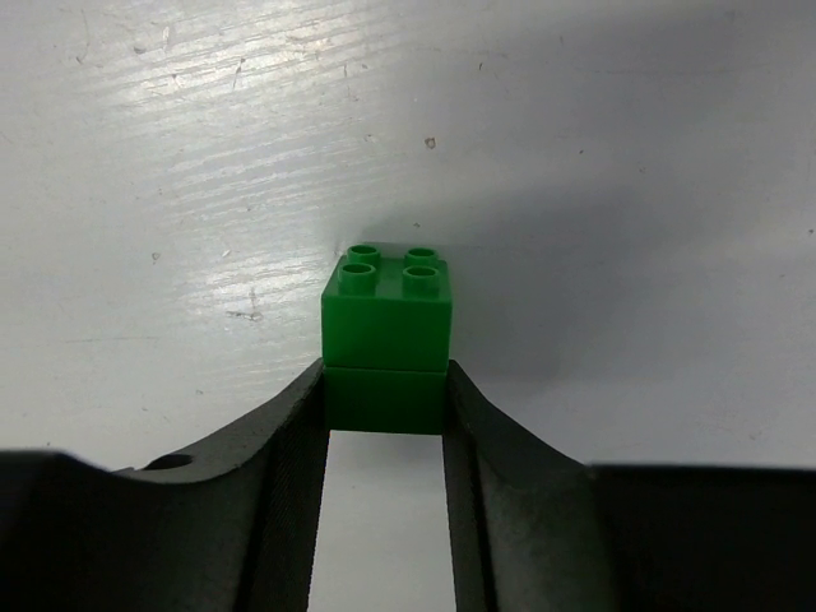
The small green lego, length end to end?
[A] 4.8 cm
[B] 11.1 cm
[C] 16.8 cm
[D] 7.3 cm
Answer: A
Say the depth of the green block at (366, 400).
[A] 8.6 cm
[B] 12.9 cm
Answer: B
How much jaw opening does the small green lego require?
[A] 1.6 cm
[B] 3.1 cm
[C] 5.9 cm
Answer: B
